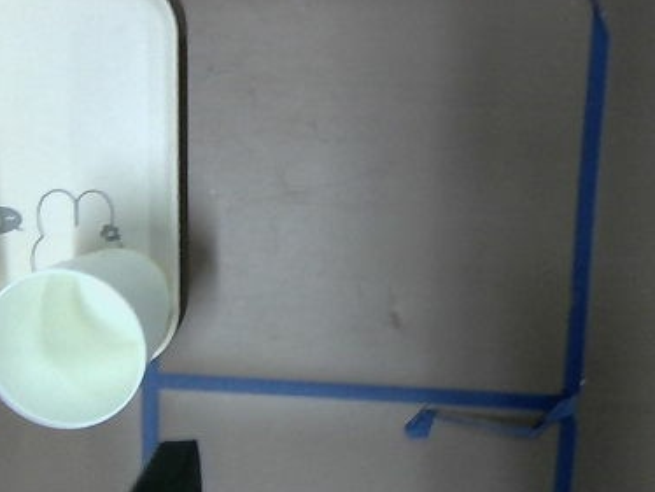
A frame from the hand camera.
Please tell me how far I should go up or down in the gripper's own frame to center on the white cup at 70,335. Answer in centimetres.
down: 6.5 cm
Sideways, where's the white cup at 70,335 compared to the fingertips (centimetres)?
left: 18.7 cm
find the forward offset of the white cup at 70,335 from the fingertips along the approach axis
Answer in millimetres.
267 mm
